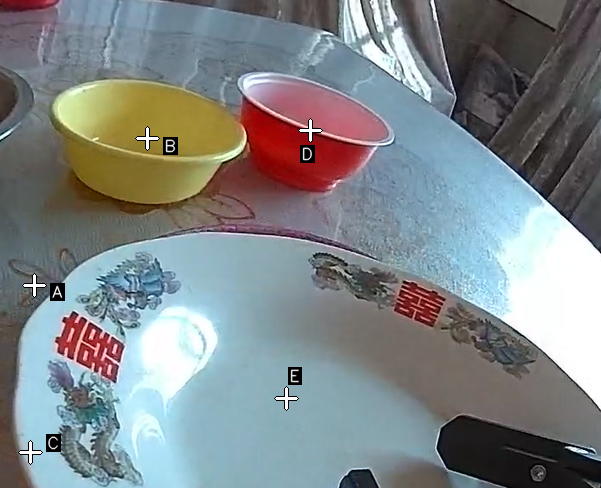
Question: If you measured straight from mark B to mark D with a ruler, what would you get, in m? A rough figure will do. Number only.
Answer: 0.11

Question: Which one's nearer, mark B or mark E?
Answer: mark E

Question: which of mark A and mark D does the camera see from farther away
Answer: mark D

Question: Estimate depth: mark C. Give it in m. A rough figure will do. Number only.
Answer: 0.09

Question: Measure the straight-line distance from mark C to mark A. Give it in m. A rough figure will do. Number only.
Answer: 0.15

